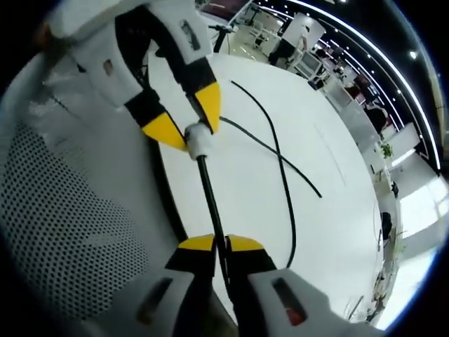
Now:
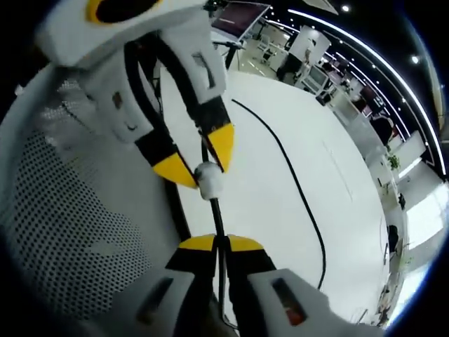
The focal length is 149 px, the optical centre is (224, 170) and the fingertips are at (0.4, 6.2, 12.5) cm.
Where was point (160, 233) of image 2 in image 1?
[151, 218]
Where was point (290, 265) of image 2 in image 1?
[281, 251]
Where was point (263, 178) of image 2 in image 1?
[252, 158]
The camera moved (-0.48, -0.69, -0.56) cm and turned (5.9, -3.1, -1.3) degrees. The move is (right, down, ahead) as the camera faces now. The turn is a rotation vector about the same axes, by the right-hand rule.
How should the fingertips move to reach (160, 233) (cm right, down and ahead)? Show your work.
Same point in image 1: (151, 218)
Lens distortion: too large to triangulate
Estimated depth ≈ 19.8 cm
Right of the camera ≈ -9.8 cm
Down from the camera ≈ 9.7 cm
Offset = (right, down, depth) - fingertips = (-9.8, 9.7, 19.8) - (0.4, 6.2, 12.5) = (-10.2, 3.5, 7.3) cm
Is that point where the fingertips would close? no
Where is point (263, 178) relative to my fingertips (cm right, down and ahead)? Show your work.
Same point in image 1: (252, 158)
Lens distortion: small
With the camera's turn undone = (252, 158) rotated by (-5.9, 3.1, 1.3) degrees = (260, 174)
Shift in y = 174 - 178 = -4 px, too small to triangulate
Estimated depth ≈ 31.1 cm
Right of the camera ≈ 8.4 cm
Down from the camera ≈ 1.8 cm
Offset = (right, down, depth) - fingertips = (8.4, 1.8, 31.1) - (0.4, 6.2, 12.5) = (8.0, -4.4, 18.6) cm
Is that point where the fingertips would close? no
